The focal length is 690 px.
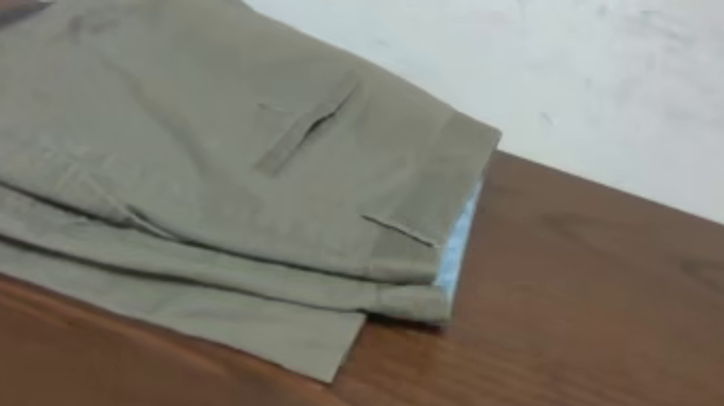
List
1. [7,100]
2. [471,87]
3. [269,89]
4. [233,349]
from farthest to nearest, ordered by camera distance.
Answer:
[471,87] → [269,89] → [7,100] → [233,349]

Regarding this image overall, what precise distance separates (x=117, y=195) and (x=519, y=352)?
0.227m

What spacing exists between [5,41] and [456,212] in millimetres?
273

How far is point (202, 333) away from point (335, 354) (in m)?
0.063

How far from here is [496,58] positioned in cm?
56.1

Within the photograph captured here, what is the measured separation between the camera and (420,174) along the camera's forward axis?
445mm

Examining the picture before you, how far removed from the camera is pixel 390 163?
0.446 m

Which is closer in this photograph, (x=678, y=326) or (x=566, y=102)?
(x=678, y=326)

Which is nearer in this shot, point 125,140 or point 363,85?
point 125,140

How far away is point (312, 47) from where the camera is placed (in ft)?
1.673

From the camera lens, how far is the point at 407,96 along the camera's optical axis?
0.494 meters

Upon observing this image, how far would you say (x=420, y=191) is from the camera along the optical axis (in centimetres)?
43.3

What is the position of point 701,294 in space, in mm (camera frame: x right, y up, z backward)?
(247, -66, -466)

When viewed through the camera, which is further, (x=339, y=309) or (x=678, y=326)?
(x=678, y=326)

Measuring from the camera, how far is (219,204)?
38.9 cm

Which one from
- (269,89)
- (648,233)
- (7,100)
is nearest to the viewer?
(7,100)

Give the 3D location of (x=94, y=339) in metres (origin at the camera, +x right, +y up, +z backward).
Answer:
(-0.118, -0.062, -0.328)

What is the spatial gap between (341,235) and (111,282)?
0.379 ft

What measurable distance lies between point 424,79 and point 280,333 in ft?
1.009

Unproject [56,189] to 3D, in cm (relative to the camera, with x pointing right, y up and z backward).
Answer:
(-14.7, 0.6, -36.8)

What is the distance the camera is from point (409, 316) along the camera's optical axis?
1.181 ft

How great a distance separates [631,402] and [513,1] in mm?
327

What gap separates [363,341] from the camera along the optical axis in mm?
358
